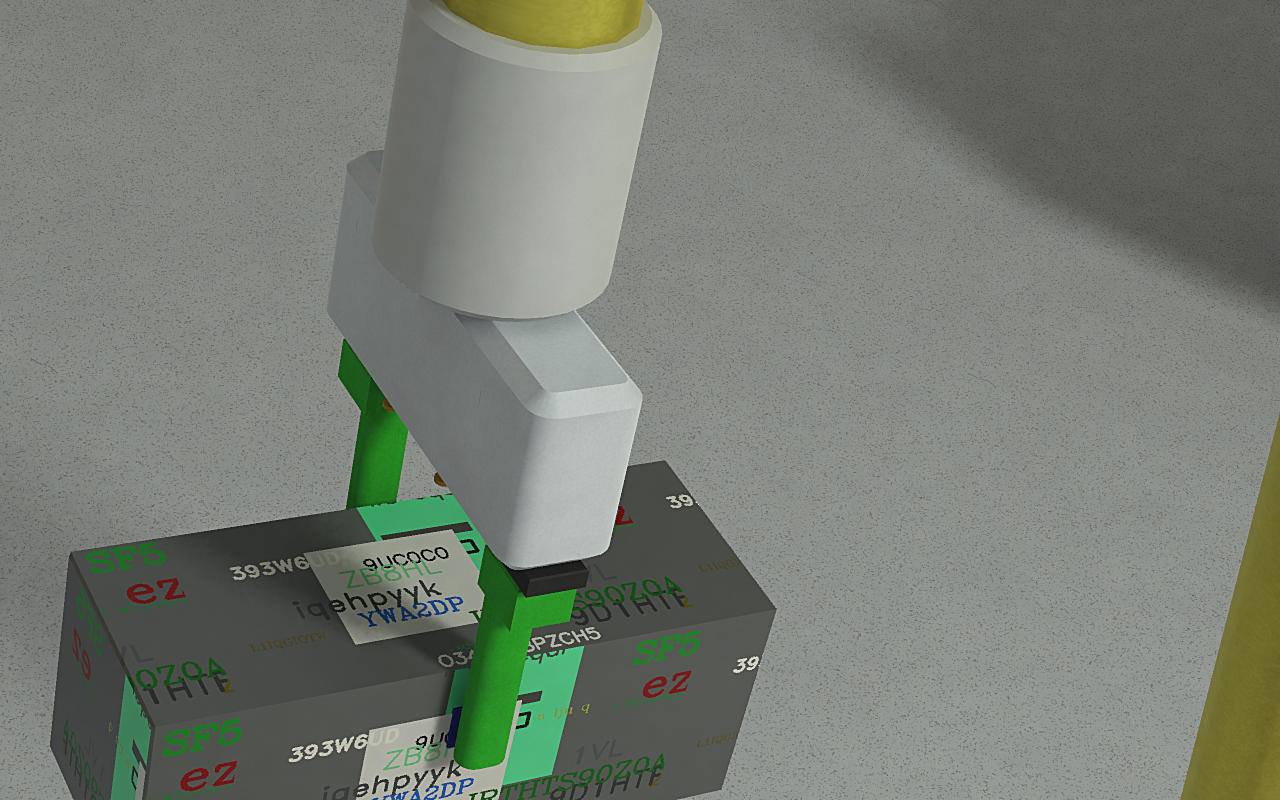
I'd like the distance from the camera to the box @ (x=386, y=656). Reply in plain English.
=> It's 0.698 m away.
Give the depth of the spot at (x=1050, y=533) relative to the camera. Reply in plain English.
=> Close to 1.406 m.
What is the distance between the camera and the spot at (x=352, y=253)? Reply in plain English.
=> Maybe 0.707 m.
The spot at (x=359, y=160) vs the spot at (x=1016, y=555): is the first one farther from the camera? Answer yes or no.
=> no
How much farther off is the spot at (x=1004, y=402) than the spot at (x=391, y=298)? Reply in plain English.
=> Estimated 0.817 m.
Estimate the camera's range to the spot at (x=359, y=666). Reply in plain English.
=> That's 0.693 m.
